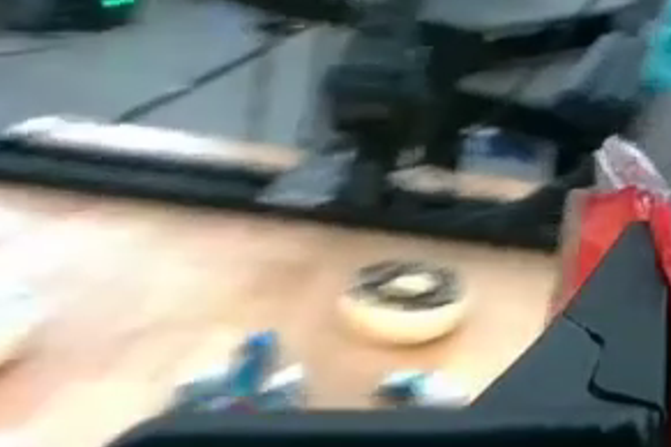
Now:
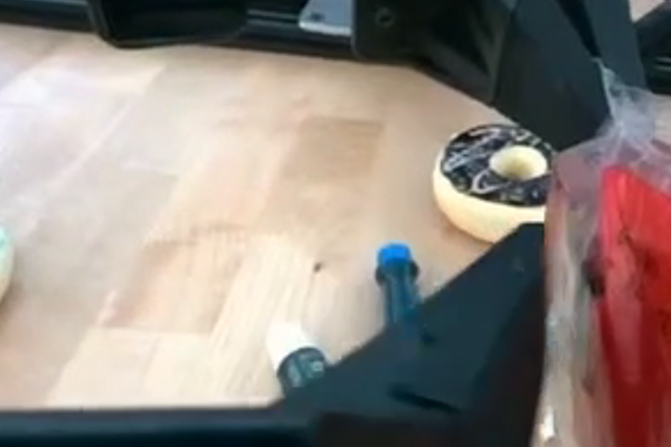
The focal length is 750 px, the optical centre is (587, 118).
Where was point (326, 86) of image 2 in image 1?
[284, 237]
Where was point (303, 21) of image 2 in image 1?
[272, 190]
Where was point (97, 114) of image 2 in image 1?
[103, 252]
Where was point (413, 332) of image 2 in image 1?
on the gripper
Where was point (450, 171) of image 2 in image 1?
[349, 290]
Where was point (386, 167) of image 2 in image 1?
[313, 293]
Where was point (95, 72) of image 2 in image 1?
[106, 226]
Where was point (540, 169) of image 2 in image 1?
[426, 290]
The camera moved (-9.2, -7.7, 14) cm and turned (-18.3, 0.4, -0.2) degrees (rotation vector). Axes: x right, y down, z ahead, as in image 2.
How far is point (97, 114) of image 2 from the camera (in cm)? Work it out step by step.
Same point in image 1: (103, 252)
Lens distortion: small
Corrected for the turn = (103, 252) rotated by (18.3, -0.4, 0.2) degrees = (98, 9)
Parallax in y = 9 - 114 = -105 px
Pixels from centre = 9 - 118 = -109 px
Depth = (focal length · move down - pixels from centre · move ahead) / parallax = (750 · (-7.7) - (-109) · 14) / (-105) = (-5775 - (-1526)) / (-105) = -4249 / (-105) = 40.5 cm
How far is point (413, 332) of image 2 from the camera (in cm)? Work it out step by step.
Same point in image 1: it moves with the camera, so can't triangulate
Depth ≈ 7.2 cm
